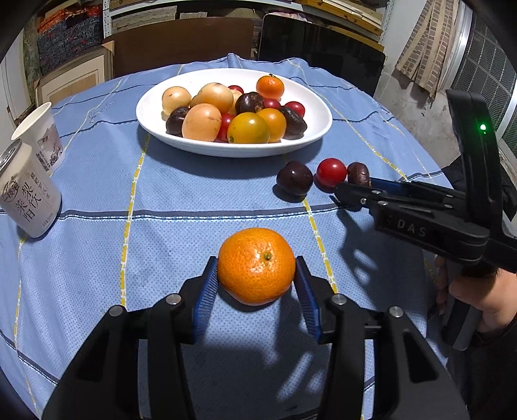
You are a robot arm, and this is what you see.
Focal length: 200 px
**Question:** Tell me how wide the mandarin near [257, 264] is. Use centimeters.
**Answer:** 4.3 centimeters.

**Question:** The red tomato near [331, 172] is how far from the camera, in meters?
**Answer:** 0.180 meters.

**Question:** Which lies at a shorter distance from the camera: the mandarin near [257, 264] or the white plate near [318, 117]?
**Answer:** The mandarin.

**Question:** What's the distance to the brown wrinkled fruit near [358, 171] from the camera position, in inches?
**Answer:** 6.6 inches.

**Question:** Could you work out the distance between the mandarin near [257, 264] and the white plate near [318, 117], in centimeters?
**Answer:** 22.8 centimeters.

